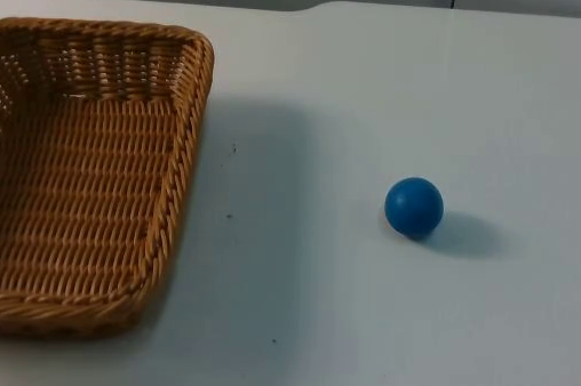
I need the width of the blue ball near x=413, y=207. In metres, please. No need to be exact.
0.04 m
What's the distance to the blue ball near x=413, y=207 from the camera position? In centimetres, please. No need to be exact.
49 cm
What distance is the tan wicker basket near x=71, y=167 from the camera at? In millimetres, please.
528 mm
